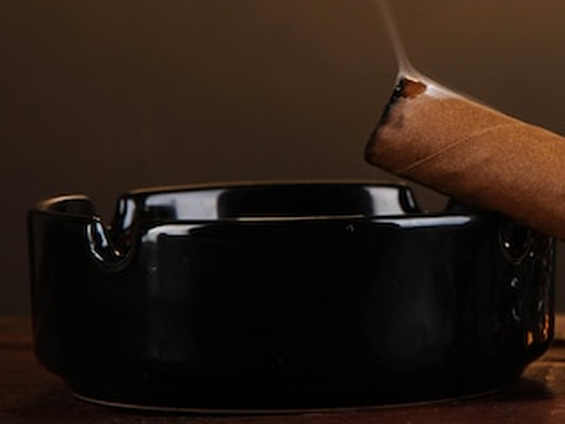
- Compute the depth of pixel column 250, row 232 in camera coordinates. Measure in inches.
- Roughly 18.7 inches from the viewpoint.
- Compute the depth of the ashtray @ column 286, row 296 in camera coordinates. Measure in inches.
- Roughly 18.7 inches from the viewpoint.
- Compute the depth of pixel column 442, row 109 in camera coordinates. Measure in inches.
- Roughly 19.5 inches from the viewpoint.
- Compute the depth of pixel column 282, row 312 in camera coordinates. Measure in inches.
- Roughly 18.7 inches from the viewpoint.
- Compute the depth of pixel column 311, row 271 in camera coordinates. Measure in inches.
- Roughly 18.8 inches from the viewpoint.
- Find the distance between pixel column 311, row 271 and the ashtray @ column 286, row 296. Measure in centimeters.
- That's roughly 0.7 centimeters.
